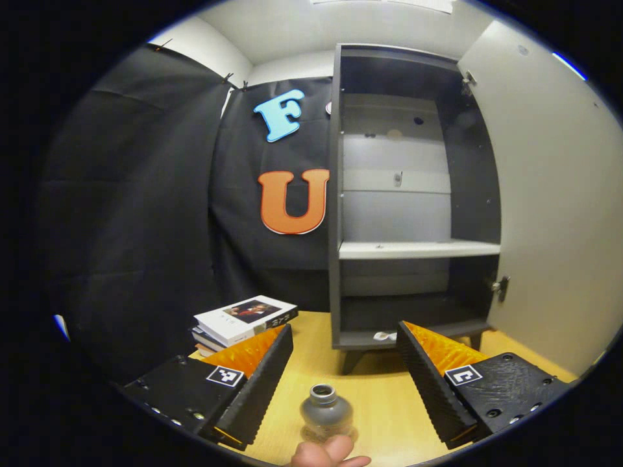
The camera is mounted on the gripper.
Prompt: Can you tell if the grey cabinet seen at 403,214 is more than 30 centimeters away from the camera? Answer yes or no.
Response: Yes

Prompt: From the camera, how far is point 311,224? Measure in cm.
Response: Approx. 79.3 centimeters

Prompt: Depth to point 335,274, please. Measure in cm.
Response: Approx. 33.0 centimeters

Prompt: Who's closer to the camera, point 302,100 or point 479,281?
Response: Point 479,281

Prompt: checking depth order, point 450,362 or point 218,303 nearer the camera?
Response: Point 450,362

